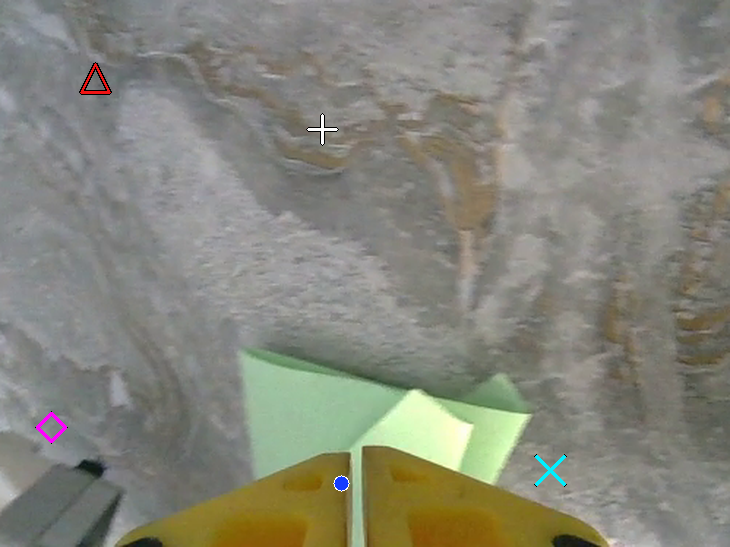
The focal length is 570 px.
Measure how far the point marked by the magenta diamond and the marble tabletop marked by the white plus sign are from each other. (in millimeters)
276mm
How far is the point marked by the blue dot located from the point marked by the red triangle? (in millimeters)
212mm
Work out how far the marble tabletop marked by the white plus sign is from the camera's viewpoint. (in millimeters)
146mm
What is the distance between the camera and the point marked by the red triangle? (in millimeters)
227mm
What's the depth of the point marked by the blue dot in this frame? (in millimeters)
79mm
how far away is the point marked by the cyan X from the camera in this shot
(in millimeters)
117mm
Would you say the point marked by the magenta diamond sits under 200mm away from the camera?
no
